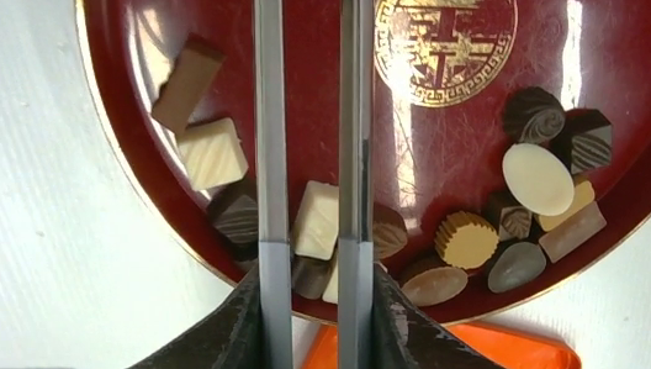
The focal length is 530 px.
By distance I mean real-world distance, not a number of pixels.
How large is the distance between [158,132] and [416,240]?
0.464 ft

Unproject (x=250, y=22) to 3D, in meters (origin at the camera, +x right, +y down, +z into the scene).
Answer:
(-0.031, -0.067, 0.225)

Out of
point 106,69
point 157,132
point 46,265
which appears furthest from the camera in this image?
point 46,265

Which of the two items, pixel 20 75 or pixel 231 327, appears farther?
pixel 20 75

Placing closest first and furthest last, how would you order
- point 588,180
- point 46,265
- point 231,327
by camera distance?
point 231,327, point 46,265, point 588,180

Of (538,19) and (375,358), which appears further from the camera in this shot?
(538,19)

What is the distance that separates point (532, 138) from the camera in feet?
0.849

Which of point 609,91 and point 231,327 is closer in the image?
point 231,327

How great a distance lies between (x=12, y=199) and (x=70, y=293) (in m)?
0.055

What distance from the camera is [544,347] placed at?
340 mm

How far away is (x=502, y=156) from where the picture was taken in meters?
0.275

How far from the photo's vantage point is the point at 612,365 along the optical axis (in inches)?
14.52

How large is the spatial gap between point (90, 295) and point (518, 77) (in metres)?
0.238

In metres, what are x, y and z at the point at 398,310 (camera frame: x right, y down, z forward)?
(0.015, 0.025, 0.105)

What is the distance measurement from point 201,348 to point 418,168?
19.7 centimetres

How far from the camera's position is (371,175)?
0.267 meters

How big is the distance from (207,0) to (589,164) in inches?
7.88

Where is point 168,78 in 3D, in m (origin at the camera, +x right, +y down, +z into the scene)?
(-0.064, -0.043, 0.220)

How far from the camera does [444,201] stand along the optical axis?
0.279 m

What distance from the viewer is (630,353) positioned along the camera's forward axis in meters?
0.367

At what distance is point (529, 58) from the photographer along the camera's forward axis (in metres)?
0.257

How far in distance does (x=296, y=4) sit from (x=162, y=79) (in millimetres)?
64

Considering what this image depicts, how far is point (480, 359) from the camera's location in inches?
3.24
